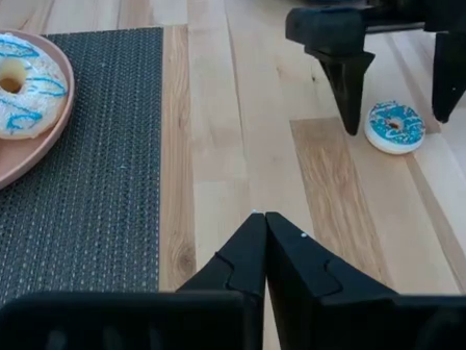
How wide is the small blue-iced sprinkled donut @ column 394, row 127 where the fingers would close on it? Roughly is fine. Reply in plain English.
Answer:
Edge to edge, the small blue-iced sprinkled donut @ column 394, row 127 spans 5 cm.
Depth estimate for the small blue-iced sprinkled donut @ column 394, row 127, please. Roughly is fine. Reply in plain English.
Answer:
Measured from the camera, the small blue-iced sprinkled donut @ column 394, row 127 is 28 cm away.
